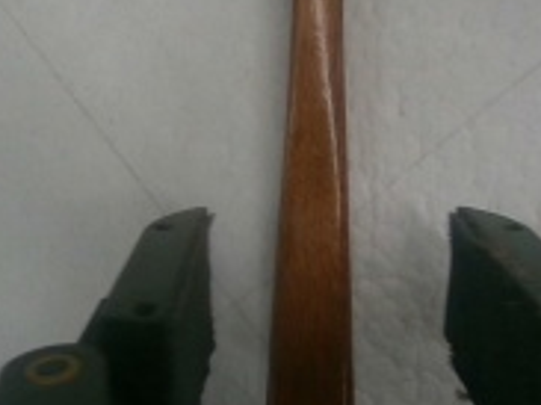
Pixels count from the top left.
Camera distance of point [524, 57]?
about 11.7 centimeters

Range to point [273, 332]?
about 11.3 centimeters

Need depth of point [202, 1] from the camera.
about 12.0 centimeters

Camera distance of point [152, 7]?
about 12.0 centimeters

